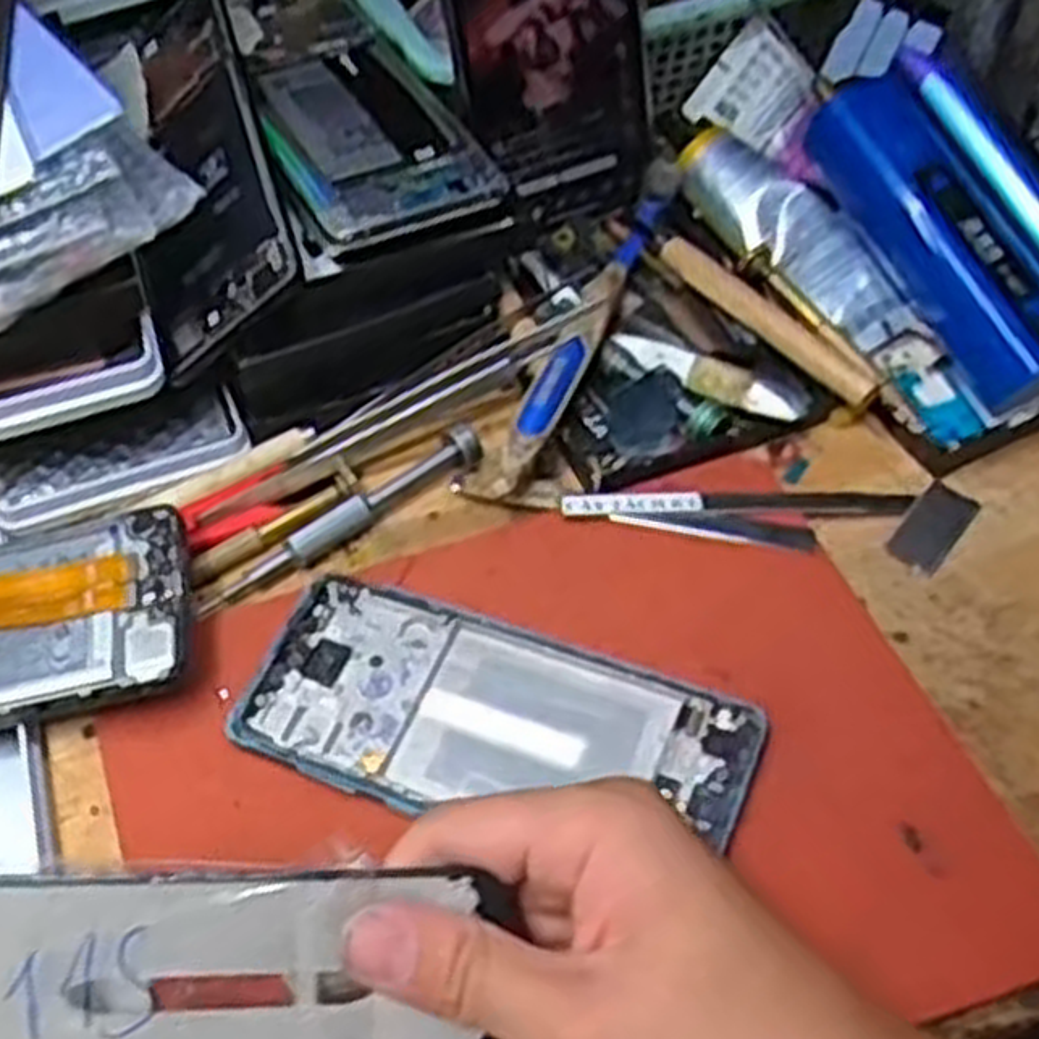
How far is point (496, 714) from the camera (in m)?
0.397
